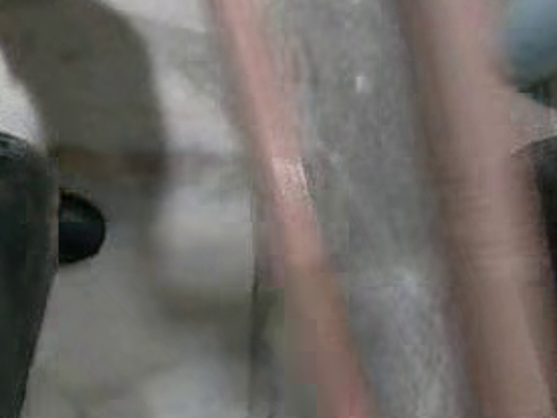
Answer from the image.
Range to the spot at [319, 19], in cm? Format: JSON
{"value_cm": 80.2}
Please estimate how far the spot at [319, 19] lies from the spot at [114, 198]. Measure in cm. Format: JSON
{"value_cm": 26.9}
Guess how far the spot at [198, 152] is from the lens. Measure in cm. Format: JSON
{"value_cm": 76.6}
